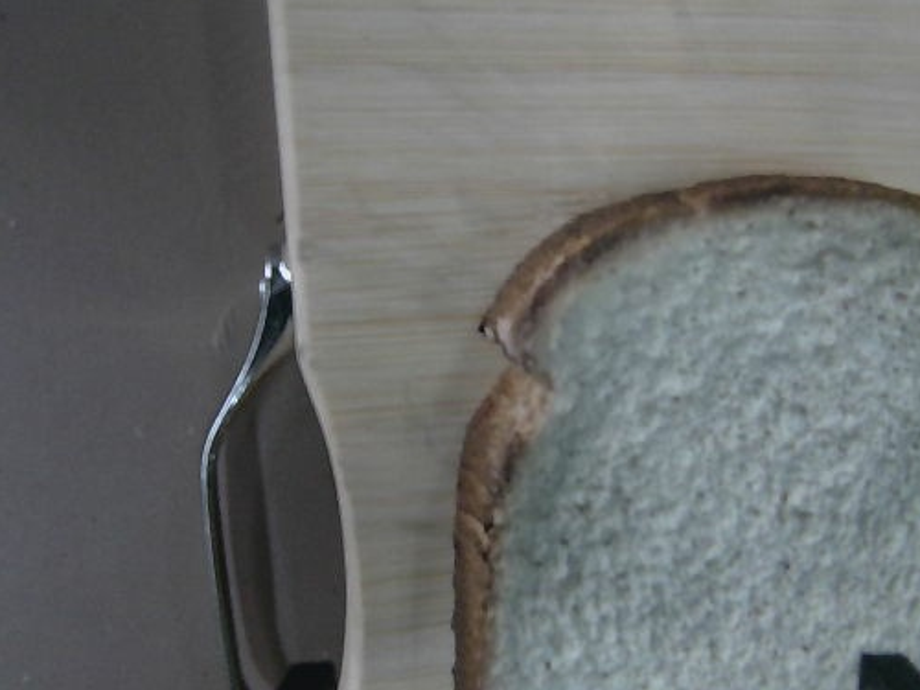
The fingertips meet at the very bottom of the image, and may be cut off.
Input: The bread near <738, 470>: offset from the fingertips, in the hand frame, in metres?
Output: right by 0.025 m, then up by 0.041 m, then back by 0.007 m
